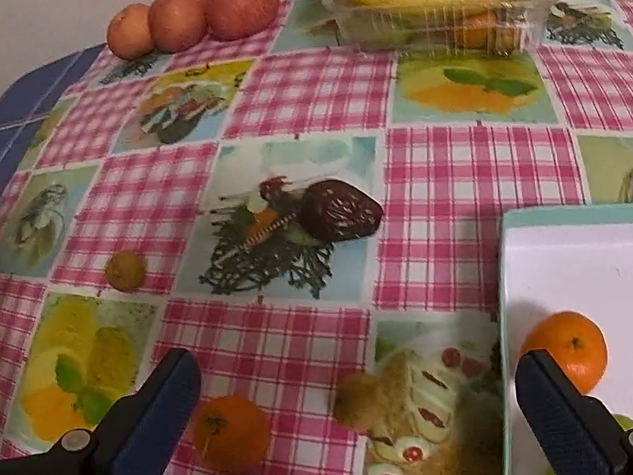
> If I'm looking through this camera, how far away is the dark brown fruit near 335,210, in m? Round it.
0.21 m
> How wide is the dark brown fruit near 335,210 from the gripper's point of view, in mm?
42 mm
